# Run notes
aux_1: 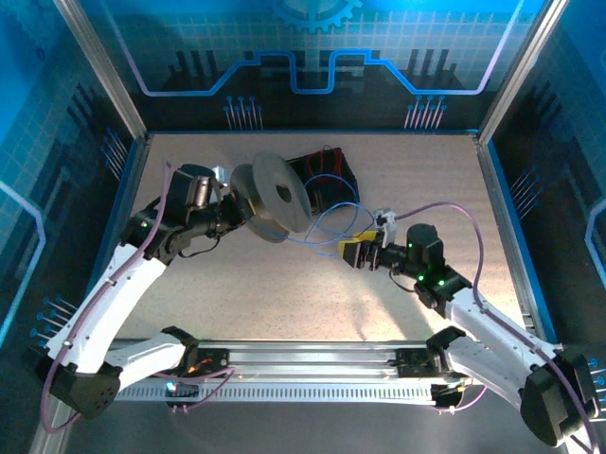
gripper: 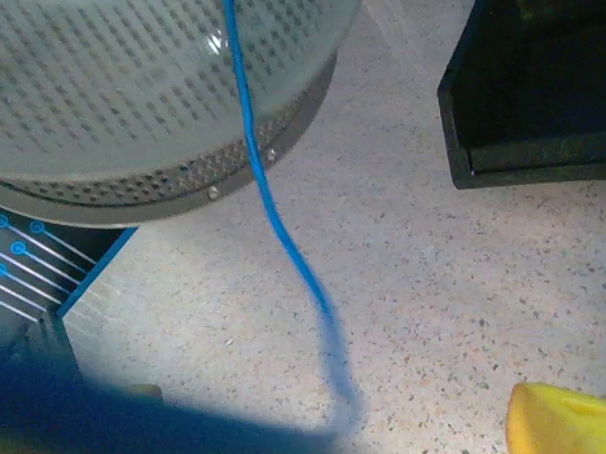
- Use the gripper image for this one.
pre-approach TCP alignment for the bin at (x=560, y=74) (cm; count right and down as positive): +17, +0
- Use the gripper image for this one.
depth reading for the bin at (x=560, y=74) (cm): 38
